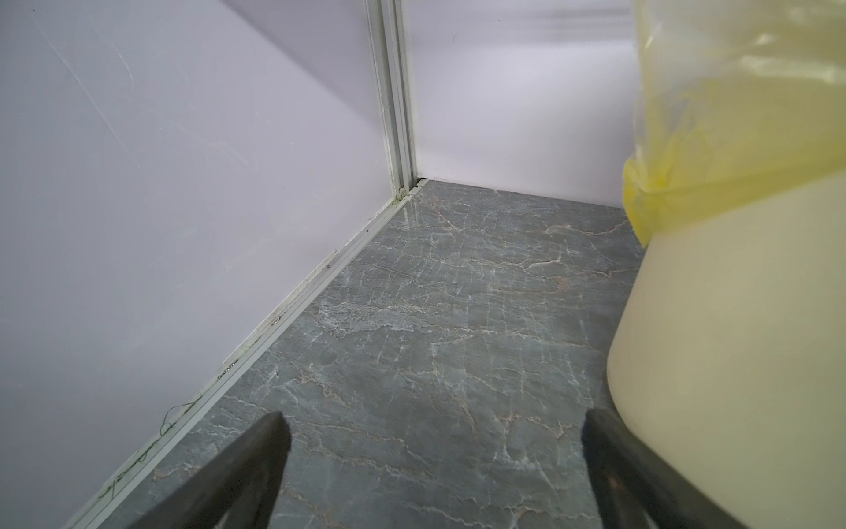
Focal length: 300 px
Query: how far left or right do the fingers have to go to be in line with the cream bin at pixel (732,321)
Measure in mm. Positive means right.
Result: +116
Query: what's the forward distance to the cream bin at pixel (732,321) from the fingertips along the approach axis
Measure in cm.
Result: 2.8
